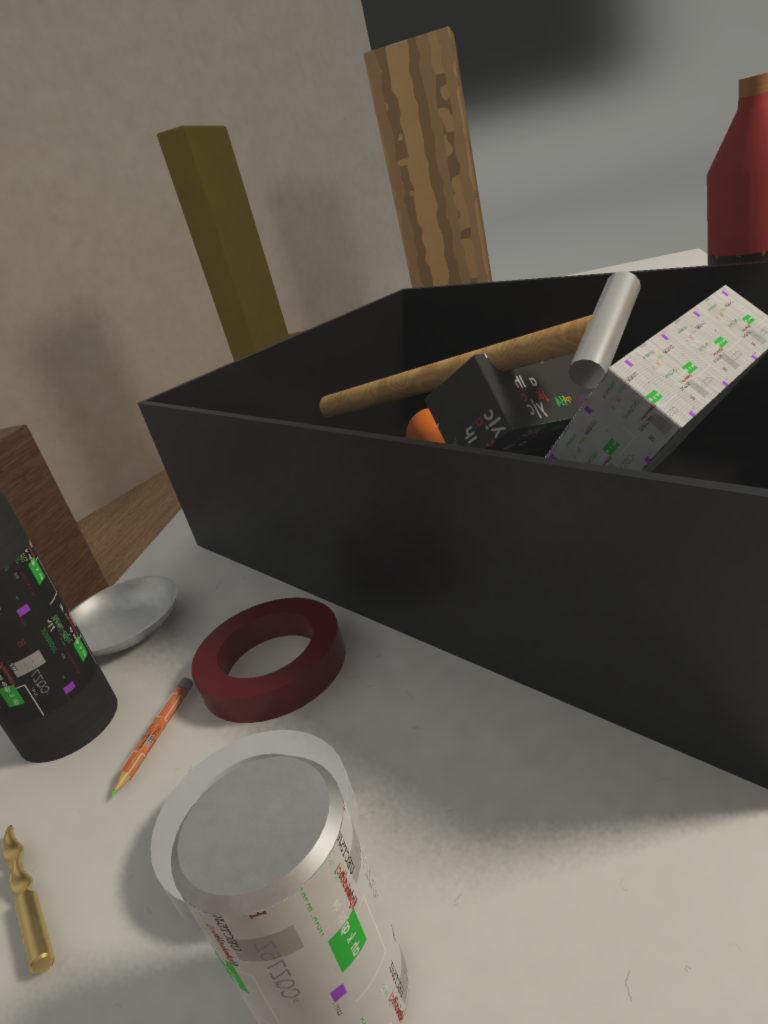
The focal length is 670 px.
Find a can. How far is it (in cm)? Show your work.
Location: (290, 897)
Opposite edges: (207, 938), (372, 874)
Apparent size = sqrt((372 - 207)**2 + (938 - 874)**2) = 177 px
Real size ~ 6.5 cm
Depth = focal length * real size / apparent size = 670 * 6.5 / 177 = 24.6 cm
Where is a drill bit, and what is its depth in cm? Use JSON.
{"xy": [27, 907], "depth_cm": 37.0}
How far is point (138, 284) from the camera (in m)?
3.592
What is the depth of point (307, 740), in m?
0.414
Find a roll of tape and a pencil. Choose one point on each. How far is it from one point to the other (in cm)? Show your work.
Roll of tape: at (277, 685), depth ~ 46.7 cm
Pencil: at (152, 734), depth ~ 47.7 cm
Offset across the image ~ 9.8 cm
Depth offset = 47.7 - 46.7 = 1.0 cm
Distance = sqrt(offset across the image**2 + depth offset**2) = sqrt(9.8**2 + 1.0**2) = 9.9 cm
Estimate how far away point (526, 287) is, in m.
0.758
